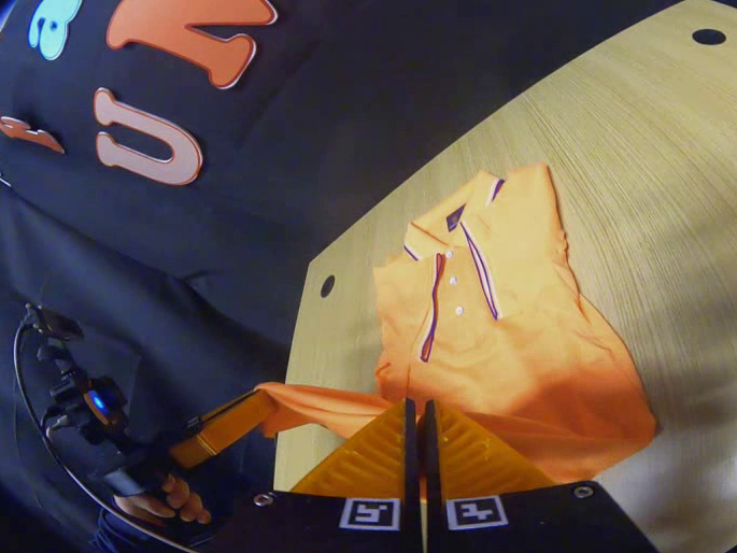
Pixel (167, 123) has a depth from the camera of 51.5 cm.
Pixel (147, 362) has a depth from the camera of 98.2 cm.
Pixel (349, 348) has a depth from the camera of 51.7 cm.
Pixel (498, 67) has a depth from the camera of 39.8 cm.
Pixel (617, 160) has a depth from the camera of 25.7 cm.
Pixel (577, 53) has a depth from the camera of 34.5 cm.
